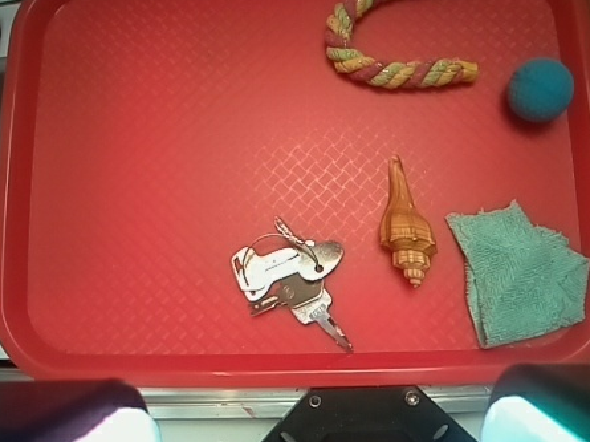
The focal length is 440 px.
Prompt: Are the camera and the tray at pixel (166, 122) separated by more than 14 centimetres?
Response: yep

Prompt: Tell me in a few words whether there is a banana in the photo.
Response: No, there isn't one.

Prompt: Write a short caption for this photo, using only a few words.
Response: Assorted small items on a red tray

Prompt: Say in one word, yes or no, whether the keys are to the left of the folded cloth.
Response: Yes

Prompt: Not the pixel distance, the real one: how far is the tray at pixel (166, 122) from the shell at pixel (405, 226)? Answer in centimeters.
Response: 18

Prompt: Give me the range from the camera to point (283, 124). Answer in centimeters.
Response: 31

